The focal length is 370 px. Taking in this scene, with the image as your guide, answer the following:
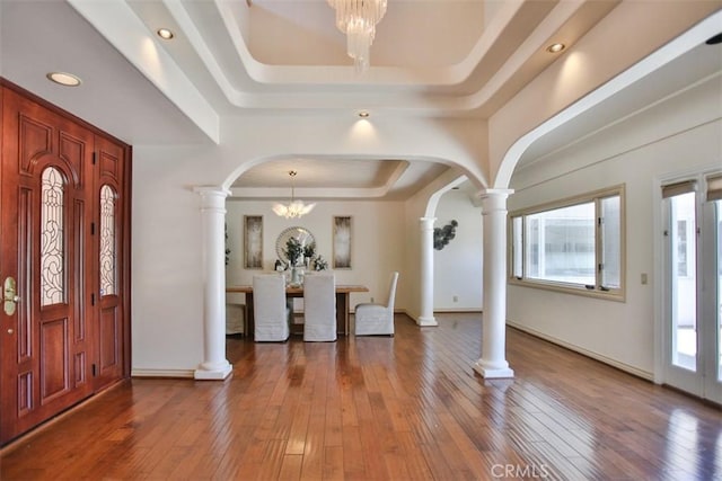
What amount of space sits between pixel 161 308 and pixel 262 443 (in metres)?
1.97

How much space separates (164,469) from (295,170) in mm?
4424

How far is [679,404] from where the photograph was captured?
305 centimetres

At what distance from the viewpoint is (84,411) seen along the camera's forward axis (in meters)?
2.90

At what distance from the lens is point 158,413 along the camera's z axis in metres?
2.88

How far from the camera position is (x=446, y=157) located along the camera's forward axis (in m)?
3.71

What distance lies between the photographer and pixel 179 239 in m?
3.72

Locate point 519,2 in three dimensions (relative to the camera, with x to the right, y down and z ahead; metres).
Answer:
(0.94, -1.41, 2.16)

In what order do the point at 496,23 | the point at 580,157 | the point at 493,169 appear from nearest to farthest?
the point at 496,23 < the point at 493,169 < the point at 580,157

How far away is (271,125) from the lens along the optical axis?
11.9ft

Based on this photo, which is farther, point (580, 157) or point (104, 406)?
point (580, 157)

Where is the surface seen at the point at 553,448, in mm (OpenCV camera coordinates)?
(1250, 1356, 2373)

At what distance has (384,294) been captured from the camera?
805 cm

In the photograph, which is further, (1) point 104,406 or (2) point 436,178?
(2) point 436,178

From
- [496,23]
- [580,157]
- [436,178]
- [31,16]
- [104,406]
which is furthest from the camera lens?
[436,178]

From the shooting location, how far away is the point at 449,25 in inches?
131

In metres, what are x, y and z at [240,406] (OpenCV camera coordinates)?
(-1.00, 1.38, 3.04)

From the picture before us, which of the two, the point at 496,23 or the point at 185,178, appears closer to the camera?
the point at 496,23

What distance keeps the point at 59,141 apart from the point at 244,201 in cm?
497

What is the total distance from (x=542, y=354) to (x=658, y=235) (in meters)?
1.90

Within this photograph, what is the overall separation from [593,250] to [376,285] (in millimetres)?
4419

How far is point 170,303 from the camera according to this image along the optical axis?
3.71m

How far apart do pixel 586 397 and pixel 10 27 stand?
15.2 ft
